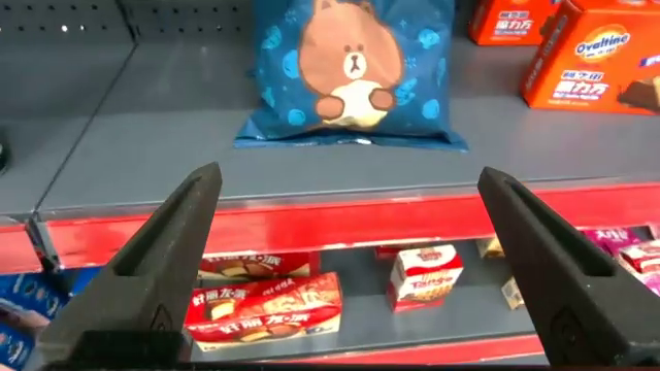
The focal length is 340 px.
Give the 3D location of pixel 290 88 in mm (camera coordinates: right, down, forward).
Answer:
(-29, -73, 259)

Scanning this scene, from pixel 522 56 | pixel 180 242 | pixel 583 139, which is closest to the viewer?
pixel 180 242

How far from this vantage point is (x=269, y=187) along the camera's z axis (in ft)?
0.87

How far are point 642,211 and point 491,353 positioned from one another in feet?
1.36

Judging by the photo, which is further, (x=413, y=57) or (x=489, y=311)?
(x=489, y=311)

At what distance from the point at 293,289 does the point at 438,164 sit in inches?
12.77

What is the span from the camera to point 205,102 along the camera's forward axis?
34.6 centimetres

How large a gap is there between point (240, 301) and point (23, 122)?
0.34 m

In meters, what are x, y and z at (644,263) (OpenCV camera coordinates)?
(0.490, 0.125, 0.525)

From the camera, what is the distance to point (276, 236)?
10.45 inches

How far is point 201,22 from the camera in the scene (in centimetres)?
43.8

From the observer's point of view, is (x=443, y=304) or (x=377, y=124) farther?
(x=443, y=304)

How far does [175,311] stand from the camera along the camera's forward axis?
3.41 inches

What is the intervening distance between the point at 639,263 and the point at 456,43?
0.45m

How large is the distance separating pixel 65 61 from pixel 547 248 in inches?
19.85

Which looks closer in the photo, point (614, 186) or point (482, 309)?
point (614, 186)

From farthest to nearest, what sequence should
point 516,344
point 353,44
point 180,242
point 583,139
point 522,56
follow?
point 516,344
point 522,56
point 583,139
point 353,44
point 180,242

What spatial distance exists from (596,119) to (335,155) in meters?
0.27

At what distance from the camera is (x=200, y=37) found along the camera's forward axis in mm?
446

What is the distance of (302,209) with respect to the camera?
25.8 centimetres

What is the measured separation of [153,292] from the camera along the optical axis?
0.07 m

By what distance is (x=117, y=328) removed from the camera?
65mm

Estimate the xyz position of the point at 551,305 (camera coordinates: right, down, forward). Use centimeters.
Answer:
(5.6, 3.1, 8.4)
